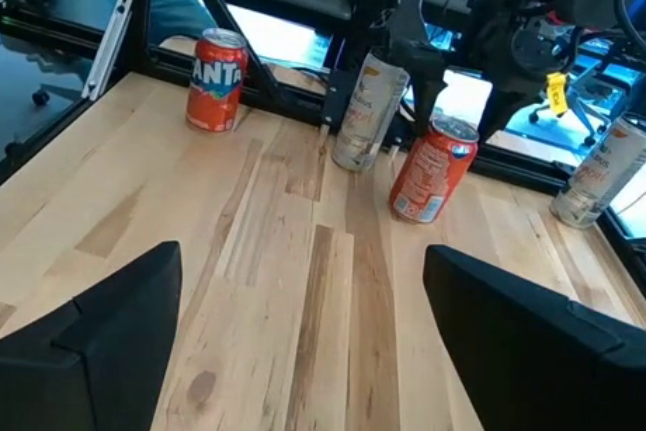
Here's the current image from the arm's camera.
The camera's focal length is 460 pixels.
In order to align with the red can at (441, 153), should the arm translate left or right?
Right!

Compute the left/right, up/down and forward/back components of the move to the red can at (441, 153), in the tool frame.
Right 6.8 in; down 3.5 in; forward 14.8 in

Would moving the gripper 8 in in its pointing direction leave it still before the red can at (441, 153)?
yes

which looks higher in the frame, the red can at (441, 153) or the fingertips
The red can at (441, 153)

